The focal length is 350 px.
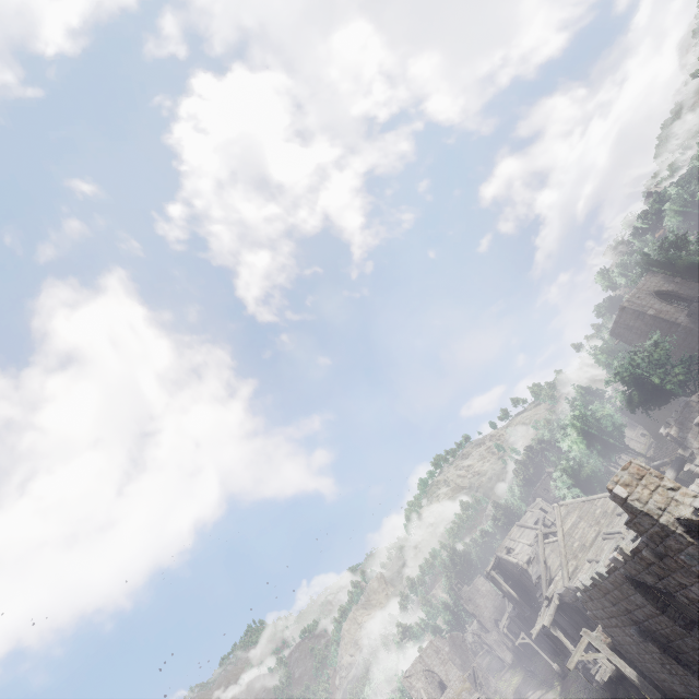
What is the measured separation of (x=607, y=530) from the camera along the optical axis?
24.4 metres

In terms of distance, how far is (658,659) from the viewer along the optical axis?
14000mm

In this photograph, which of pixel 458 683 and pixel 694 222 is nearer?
pixel 458 683

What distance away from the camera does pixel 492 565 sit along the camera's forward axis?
43.4 metres

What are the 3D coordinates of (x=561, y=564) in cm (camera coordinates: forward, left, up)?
(2420, -1471, -1486)

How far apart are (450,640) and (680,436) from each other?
202 feet

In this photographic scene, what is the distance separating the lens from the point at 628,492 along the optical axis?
946 centimetres

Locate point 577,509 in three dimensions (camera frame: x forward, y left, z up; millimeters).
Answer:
(25875, -16859, -11846)

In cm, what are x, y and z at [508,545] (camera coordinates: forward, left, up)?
(4328, -1968, -2428)

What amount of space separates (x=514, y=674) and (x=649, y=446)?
133 ft

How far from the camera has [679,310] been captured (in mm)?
30812

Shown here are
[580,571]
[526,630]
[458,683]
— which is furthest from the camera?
[526,630]

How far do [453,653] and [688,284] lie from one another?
6766cm

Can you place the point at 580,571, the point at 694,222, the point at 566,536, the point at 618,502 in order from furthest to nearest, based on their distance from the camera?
1. the point at 694,222
2. the point at 566,536
3. the point at 580,571
4. the point at 618,502

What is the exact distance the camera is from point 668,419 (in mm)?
24109

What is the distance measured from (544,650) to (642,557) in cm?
5337

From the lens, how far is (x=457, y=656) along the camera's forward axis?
201ft

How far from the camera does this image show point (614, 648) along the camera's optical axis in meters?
17.3

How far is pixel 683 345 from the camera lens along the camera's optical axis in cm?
3086

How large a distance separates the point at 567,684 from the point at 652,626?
32172 mm

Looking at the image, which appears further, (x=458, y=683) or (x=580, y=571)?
(x=458, y=683)

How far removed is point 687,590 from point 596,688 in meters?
25.8

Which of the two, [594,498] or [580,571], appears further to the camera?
[594,498]
